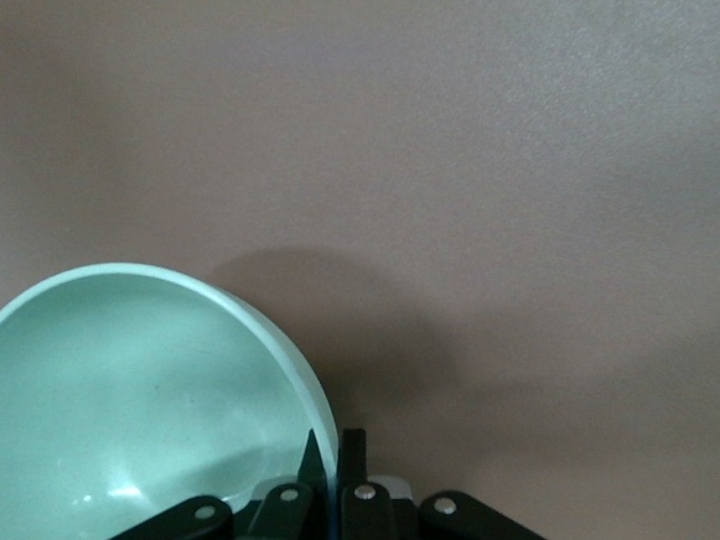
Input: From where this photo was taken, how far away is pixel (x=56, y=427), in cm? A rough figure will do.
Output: About 17 cm
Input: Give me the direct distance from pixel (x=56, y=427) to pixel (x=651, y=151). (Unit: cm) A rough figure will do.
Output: About 23 cm
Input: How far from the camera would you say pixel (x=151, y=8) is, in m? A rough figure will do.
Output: About 0.20 m
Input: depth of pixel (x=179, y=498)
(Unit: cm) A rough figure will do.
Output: About 18 cm
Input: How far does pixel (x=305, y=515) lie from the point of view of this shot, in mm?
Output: About 109 mm
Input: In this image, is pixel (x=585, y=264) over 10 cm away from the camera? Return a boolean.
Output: True
